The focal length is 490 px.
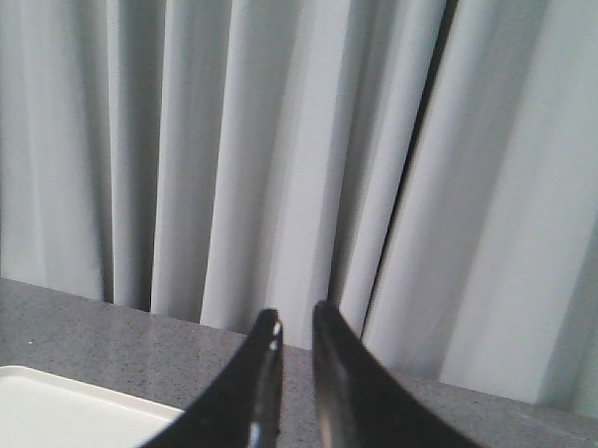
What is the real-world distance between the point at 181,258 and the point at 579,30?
601mm

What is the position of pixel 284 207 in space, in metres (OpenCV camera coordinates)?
(-0.021, -0.023, 0.682)

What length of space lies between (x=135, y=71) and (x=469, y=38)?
1.439 ft

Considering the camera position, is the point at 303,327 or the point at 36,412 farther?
the point at 303,327

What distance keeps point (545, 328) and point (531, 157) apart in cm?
21.6

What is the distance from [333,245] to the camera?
677 millimetres

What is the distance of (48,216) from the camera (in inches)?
29.14

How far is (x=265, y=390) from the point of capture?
0.080m

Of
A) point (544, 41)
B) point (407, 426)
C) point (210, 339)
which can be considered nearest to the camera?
point (407, 426)

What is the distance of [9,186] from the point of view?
0.777 meters

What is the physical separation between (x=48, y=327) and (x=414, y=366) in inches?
20.16

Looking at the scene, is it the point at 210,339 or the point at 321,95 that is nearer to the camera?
the point at 321,95

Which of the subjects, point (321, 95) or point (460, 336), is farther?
point (460, 336)

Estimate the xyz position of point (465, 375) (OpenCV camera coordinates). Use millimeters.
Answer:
(235, 214, 703)

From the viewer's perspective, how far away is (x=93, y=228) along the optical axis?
750 millimetres

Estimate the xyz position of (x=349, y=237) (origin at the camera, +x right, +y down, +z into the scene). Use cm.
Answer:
(7.1, 1.9, 68.9)

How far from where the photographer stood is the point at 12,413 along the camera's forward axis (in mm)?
504

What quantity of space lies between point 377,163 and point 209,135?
0.818 ft

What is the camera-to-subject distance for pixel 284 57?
0.641 meters

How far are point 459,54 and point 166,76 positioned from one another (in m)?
0.371

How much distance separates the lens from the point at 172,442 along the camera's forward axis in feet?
0.211

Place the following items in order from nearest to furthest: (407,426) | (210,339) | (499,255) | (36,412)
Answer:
(407,426), (36,412), (499,255), (210,339)

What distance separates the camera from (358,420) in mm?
68
